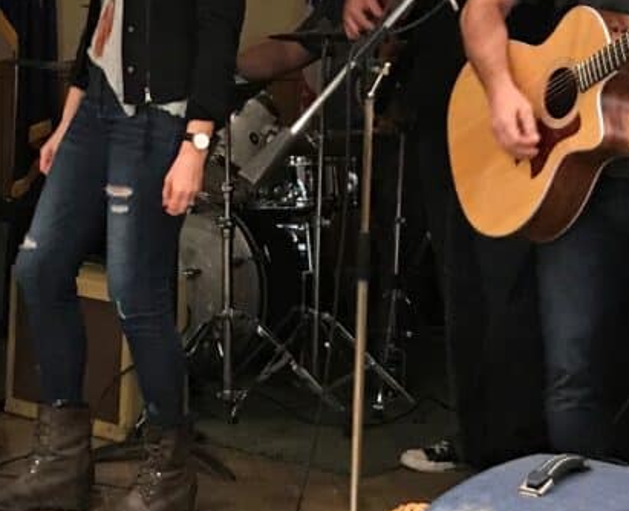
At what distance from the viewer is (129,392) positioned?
4.75 metres

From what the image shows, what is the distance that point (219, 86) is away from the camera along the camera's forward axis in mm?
3649

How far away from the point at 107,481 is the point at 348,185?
122 centimetres

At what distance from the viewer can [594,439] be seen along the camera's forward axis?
3.52 meters

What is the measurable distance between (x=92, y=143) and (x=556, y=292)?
1016 millimetres

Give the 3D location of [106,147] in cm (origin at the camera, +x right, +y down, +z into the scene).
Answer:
(-43, -22, 384)

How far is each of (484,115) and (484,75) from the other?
0.13 meters

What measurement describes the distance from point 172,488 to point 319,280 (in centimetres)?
156

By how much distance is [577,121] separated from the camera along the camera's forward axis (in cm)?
334

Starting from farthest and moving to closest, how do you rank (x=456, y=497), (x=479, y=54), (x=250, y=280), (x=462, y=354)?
(x=250, y=280), (x=462, y=354), (x=479, y=54), (x=456, y=497)

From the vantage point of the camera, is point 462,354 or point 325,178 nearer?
point 462,354

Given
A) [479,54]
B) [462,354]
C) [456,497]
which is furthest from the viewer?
[462,354]

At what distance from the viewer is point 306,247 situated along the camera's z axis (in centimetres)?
561

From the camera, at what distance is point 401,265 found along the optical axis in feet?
19.5

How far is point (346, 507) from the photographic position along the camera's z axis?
431 cm

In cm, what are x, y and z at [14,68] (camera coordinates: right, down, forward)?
(-107, -67, 666)

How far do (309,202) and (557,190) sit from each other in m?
2.29

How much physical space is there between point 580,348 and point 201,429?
5.76 ft

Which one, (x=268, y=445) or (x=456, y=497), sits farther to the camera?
(x=268, y=445)

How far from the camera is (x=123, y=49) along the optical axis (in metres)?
3.77

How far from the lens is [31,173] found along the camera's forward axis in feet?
19.8

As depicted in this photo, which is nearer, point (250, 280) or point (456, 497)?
point (456, 497)

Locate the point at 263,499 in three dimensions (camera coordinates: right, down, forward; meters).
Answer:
(-0.12, 0.56, 4.34)
